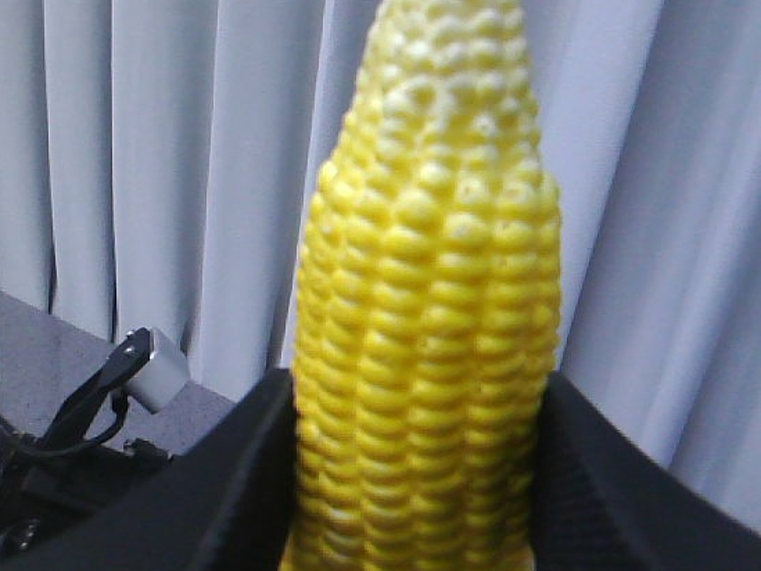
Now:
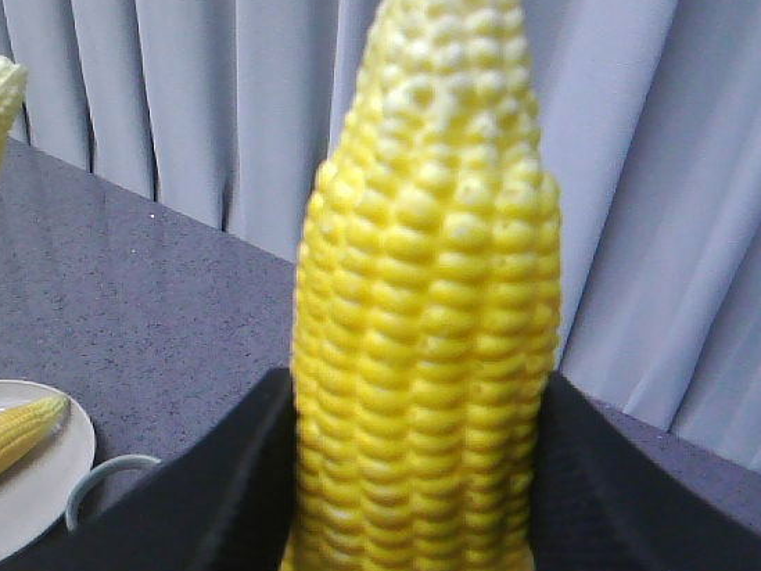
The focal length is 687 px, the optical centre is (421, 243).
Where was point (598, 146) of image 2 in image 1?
hidden
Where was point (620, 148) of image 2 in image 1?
[567, 303]
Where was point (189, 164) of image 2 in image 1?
[150, 306]
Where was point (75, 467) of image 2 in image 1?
out of view
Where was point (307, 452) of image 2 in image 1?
moved
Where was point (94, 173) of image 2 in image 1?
[52, 315]
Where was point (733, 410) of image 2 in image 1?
hidden
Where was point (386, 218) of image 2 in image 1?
moved
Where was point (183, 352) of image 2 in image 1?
hidden
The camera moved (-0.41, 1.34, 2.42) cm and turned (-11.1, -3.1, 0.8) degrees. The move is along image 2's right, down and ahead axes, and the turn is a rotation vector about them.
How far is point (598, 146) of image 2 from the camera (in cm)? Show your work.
Match in image 1: hidden, so can't triangulate
Depth by eye: about 60.6 cm
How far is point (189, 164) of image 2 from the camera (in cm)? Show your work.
Match in image 1: (150, 306)
Lens distortion: small
With the camera's turn undone = (150, 306) rotated by (11.1, 3.1, -0.8) degrees = (192, 176)
Shift in y = 176 - 164 = 12 px
Pixels from centre = 176 - 243 = -67 px
Depth = (focal length * move down - pixels from centre * move ahead) / shift = (687 * 1.34 - (-67) * 2.42) / 12 = (920.58 - (-162.14)) / 12 = 1082.72 / 12 = 90.2 cm
